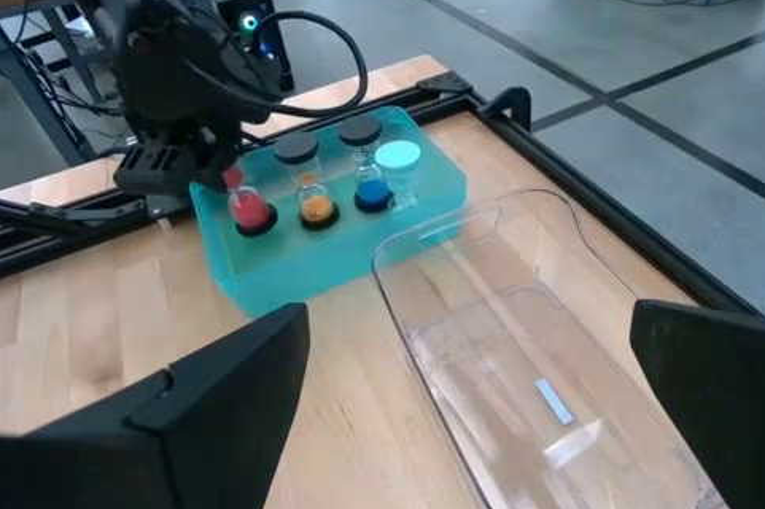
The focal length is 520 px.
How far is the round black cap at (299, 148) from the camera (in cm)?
53.2
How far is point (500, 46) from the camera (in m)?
2.749
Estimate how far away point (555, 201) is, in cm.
57.8
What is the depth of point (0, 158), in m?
2.415
